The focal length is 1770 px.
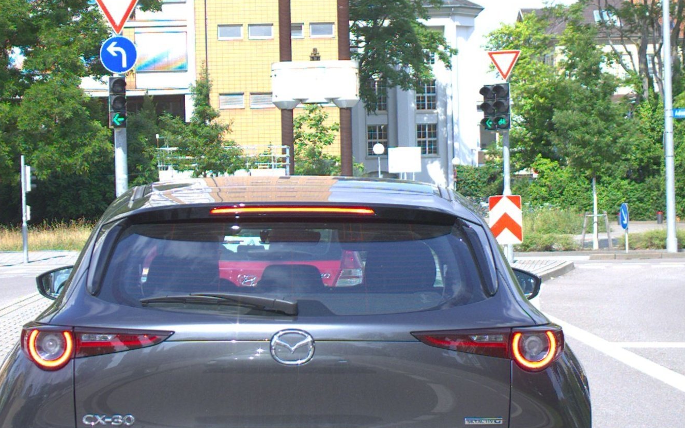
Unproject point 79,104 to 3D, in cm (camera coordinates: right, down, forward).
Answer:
(-991, -412, 6645)

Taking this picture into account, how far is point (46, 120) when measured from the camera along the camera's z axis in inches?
2615

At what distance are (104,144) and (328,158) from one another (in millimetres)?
13686

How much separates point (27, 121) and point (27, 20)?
5.75 metres

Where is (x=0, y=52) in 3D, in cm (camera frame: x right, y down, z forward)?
(-1276, -598, 6569)

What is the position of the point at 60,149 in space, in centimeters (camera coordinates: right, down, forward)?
(-1068, -243, 6665)

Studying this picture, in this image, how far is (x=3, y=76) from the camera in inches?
2621

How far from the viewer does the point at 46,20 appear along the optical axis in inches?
2685

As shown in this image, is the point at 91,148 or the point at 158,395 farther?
the point at 91,148

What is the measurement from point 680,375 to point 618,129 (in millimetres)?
39016

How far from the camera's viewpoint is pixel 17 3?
65445mm

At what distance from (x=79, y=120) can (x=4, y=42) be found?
16.7ft

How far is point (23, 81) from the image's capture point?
219 feet

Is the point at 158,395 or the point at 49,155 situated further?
the point at 49,155

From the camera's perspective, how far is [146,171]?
2922 inches

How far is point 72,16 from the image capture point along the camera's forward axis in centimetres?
6863

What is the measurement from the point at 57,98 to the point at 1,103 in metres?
2.10

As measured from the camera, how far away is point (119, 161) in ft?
241

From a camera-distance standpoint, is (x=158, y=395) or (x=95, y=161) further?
(x=95, y=161)

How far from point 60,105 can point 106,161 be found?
3.34 m

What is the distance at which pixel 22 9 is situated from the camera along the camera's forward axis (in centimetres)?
6607
